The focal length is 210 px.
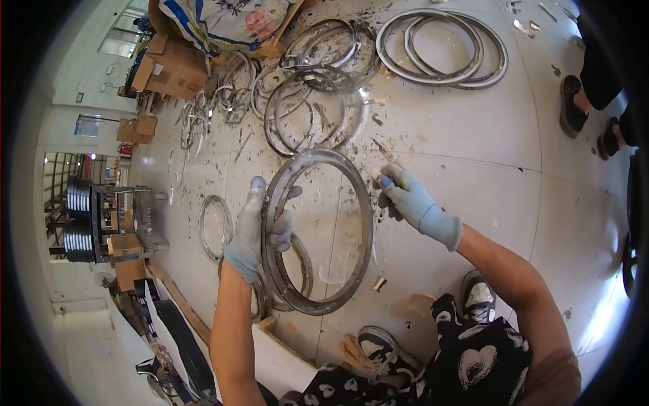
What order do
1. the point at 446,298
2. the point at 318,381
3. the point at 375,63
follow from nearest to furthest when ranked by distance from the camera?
the point at 446,298
the point at 318,381
the point at 375,63

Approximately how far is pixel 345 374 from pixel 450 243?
1.487ft

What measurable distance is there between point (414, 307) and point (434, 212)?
0.366 metres

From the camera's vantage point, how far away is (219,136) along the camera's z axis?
983mm

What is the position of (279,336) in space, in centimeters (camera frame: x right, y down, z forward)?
(-21.0, 58.6, 76.6)

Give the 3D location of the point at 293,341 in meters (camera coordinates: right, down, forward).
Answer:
(-0.141, 0.578, 0.725)

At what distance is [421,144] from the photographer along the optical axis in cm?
50.8

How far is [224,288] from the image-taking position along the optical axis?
266 millimetres

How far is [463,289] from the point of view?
41.3 cm

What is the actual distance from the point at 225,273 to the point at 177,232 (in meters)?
1.472

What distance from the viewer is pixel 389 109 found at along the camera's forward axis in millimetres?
548

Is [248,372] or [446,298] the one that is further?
[446,298]

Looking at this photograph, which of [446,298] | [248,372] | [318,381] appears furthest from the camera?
[318,381]

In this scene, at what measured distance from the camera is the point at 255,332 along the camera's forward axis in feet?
2.222

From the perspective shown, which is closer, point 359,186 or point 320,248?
point 359,186

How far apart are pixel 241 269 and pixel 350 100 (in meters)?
0.577

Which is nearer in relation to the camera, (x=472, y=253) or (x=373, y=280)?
(x=472, y=253)

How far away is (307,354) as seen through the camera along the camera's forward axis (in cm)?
68.8

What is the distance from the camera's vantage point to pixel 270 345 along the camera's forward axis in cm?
64.2

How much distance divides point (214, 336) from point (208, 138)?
1142 mm

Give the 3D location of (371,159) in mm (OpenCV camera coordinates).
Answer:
(127, -125, 575)

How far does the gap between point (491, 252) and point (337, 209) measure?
457 mm

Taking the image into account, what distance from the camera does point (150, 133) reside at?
1904 millimetres
